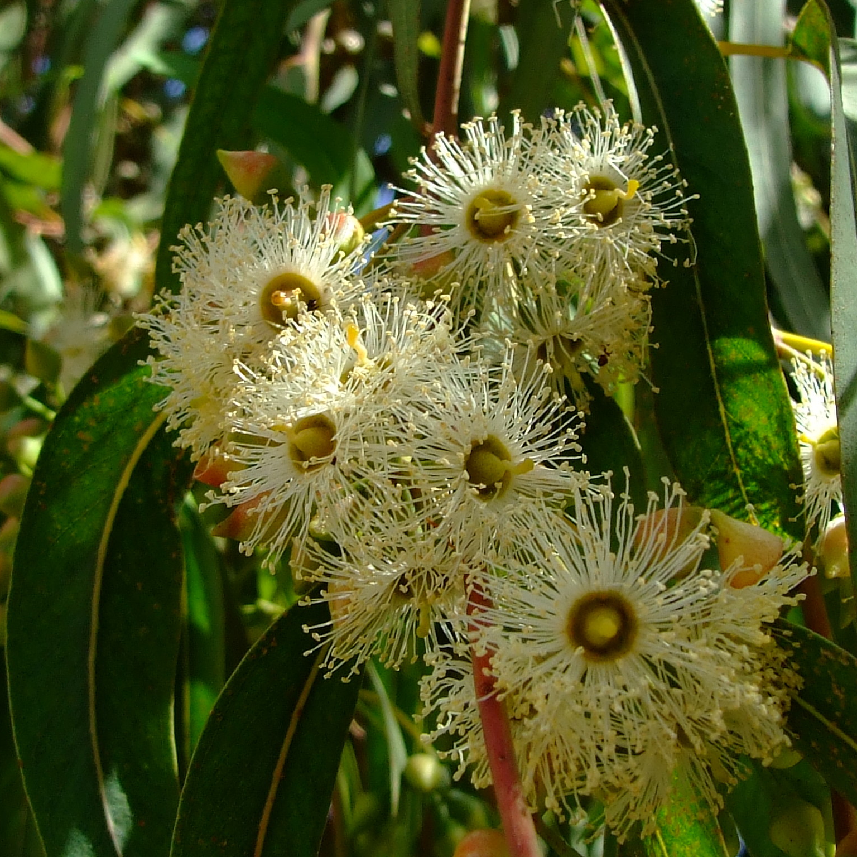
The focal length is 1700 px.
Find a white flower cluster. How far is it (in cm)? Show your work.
Location: (477, 456)
Endpoints: (323, 205), (706, 793)
Apparent size = √((706 - 323)² + (793 - 205)²) = 702 px
Actual size ≈ 9.6 cm
Depth = focal length × actual size / apparent size = 1700 × 9.6 / 702 = 23.2 cm
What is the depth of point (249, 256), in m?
0.252
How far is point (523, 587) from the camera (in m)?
0.226
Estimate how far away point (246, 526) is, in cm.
23.8
